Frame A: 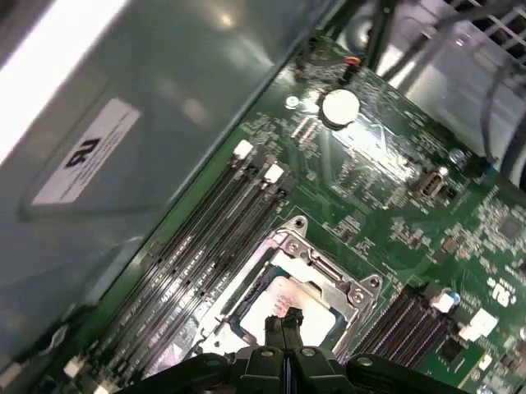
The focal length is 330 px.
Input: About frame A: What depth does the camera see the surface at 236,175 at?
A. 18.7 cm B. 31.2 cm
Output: A. 18.7 cm
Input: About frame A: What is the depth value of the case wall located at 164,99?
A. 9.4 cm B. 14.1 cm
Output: A. 9.4 cm
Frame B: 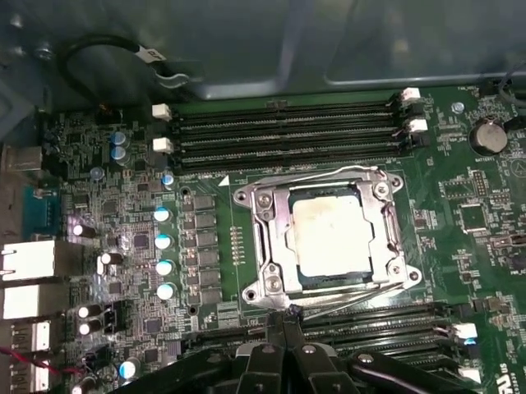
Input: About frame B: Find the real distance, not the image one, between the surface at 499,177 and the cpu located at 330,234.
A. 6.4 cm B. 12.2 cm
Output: B. 12.2 cm
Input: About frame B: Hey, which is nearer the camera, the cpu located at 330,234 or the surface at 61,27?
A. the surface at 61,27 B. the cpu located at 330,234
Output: A. the surface at 61,27
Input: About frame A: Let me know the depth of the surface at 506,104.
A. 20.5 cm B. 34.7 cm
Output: A. 20.5 cm
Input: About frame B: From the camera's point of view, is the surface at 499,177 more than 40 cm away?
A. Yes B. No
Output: B. No
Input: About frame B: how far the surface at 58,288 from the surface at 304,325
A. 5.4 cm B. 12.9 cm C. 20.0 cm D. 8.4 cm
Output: B. 12.9 cm
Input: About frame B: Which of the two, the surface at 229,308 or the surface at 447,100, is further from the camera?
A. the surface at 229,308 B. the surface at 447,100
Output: B. the surface at 447,100
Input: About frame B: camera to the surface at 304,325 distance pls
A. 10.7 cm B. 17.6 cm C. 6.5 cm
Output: B. 17.6 cm
